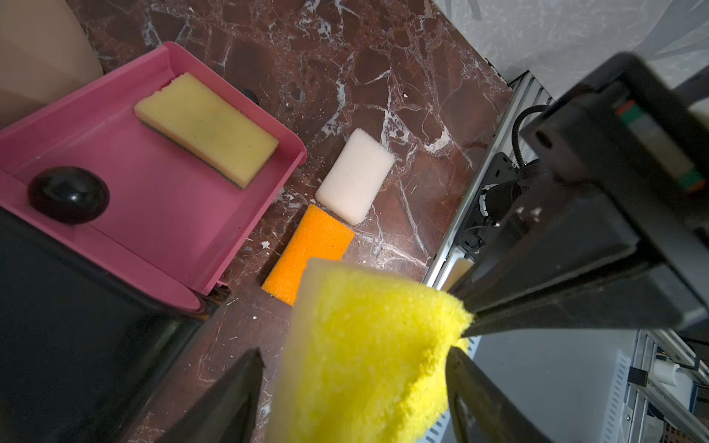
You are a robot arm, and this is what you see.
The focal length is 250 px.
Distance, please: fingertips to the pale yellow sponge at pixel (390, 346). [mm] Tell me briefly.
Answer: I estimate 18 mm.
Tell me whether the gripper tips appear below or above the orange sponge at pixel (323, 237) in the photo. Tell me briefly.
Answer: In the photo, the gripper tips are below the orange sponge at pixel (323, 237).
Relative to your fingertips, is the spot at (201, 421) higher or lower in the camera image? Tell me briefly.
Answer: The spot at (201, 421) is lower in the camera image.
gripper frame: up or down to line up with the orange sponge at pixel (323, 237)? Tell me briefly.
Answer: It's down.
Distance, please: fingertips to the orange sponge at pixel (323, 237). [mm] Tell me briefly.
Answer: I estimate 229 mm.
